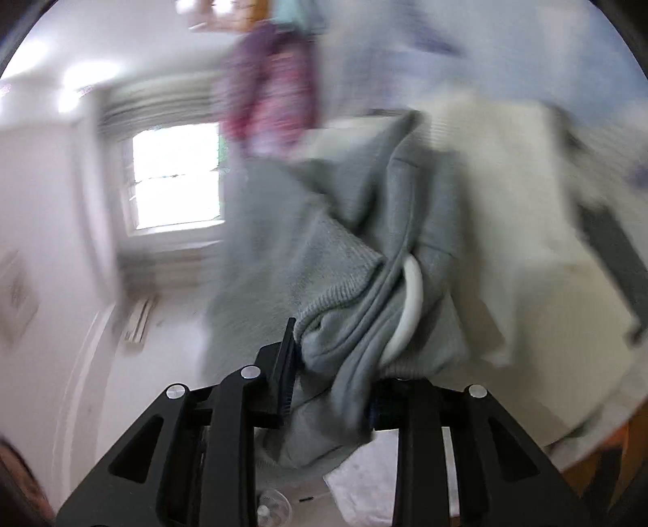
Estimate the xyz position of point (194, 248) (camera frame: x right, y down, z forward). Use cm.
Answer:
(-173.2, -23.4, 305.3)

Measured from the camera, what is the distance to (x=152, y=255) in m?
2.859

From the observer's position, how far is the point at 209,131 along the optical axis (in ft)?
8.067

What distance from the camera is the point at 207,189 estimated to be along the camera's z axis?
2854 millimetres

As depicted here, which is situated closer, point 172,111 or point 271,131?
point 271,131

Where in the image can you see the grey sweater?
(357, 284)

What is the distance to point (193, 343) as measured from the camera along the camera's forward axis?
2756mm

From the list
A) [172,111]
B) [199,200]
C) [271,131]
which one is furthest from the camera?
[199,200]

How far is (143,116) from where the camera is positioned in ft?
6.232

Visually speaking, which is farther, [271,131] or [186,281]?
[186,281]

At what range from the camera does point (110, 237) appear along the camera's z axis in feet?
8.118

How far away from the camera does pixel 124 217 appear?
2474 mm

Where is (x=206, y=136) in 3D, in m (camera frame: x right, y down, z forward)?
(-1.391, -1.540, 2.479)

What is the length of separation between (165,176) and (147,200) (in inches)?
16.26

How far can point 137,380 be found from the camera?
84.13 inches

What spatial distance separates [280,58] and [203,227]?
281.9 cm

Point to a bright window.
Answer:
(178, 178)

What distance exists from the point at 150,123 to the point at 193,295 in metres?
2.488

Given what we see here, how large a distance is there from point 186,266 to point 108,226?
1.300 m
